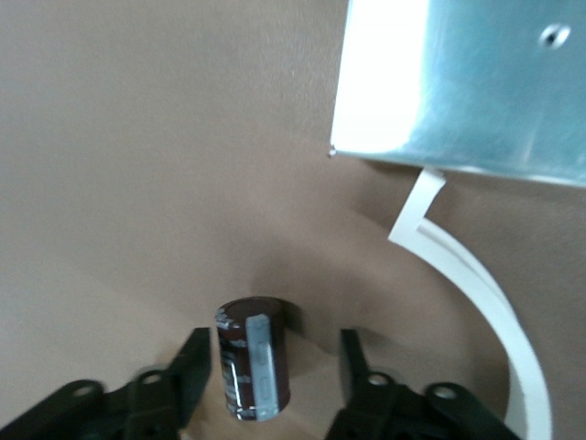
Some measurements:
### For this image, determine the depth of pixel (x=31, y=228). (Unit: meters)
Depth: 0.21 m.

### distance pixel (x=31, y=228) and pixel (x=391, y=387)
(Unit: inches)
9 in or so.

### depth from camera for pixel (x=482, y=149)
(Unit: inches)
It's roughly 4 in from the lens.

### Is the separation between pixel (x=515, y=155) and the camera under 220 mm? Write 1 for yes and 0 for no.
1

